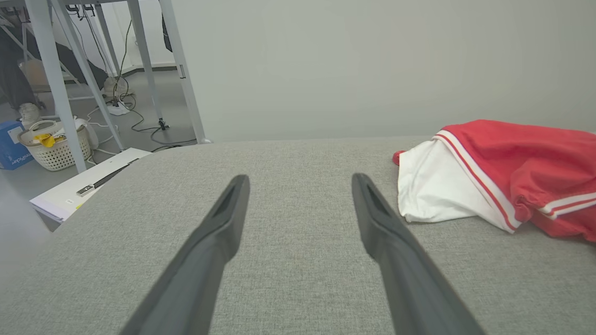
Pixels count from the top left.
**Question:** For pixel (238, 48) and pixel (72, 221), how much farther from the camera is the first? Reply in plain English.
**Answer:** By about 10.7 inches.

**Question:** Could you estimate how far the basket located at (56, 145) is from the camera? Reply in plain English.
**Answer:** Estimated at 37.6 inches.

**Question:** Work out how far pixel (5, 102) is from the camera's viewpoint. Reply in plain English.
**Answer:** 61.7 inches.

**Question:** Which would the camera see as farther away: the garment located at (522, 178) or pixel (514, 334)? Reply in plain English.
**Answer:** The garment located at (522, 178), by depth.

